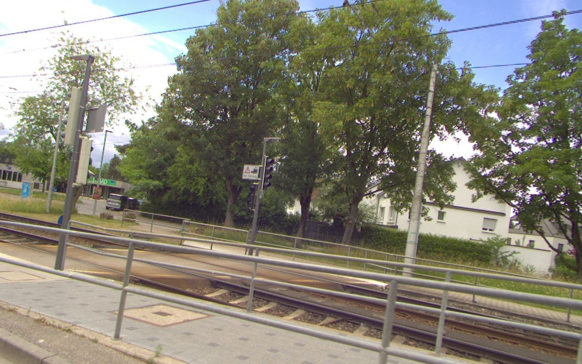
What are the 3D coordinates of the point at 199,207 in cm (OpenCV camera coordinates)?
(-877, 230, 3715)

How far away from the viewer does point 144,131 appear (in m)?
47.3

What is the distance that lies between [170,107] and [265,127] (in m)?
5.35

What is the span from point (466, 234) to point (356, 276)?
32379mm

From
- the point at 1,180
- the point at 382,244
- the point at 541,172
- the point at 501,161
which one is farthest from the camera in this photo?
the point at 1,180

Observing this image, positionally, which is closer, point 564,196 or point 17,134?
point 564,196

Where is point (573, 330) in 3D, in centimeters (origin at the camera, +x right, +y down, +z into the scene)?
(644, 328, 934)

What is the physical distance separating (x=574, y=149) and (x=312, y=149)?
38.8 ft

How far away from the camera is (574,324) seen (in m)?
9.70

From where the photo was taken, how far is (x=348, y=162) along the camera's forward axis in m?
19.5

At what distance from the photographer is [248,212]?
37.1 meters

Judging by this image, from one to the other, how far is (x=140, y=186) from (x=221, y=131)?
19.1 m

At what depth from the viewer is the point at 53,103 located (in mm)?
25540

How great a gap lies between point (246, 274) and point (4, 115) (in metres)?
25.3

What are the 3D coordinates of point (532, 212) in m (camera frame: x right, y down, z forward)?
(12.58, 1.56, 21.60)

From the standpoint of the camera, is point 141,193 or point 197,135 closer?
point 197,135

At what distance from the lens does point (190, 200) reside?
3591 centimetres

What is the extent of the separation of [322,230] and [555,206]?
19.1m

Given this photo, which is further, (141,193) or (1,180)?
(1,180)

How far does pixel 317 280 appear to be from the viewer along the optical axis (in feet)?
36.1

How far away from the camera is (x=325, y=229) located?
36.9 m

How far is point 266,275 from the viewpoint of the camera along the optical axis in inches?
414

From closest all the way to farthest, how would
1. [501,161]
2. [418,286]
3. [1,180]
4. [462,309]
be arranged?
[462,309] → [418,286] → [501,161] → [1,180]
